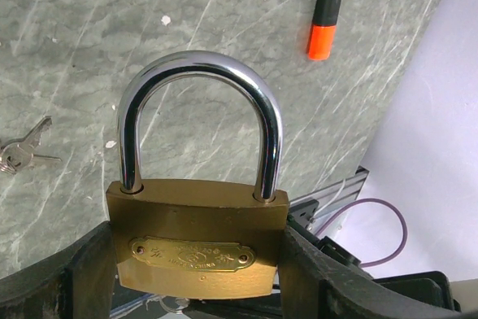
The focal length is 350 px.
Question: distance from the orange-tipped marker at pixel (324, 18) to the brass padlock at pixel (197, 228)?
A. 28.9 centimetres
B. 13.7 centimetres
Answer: A.

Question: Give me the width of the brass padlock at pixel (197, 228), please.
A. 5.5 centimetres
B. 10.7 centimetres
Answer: A.

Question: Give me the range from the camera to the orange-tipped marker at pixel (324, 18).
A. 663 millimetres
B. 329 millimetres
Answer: B.

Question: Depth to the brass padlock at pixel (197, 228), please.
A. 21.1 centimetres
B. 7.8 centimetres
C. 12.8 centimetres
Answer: C.

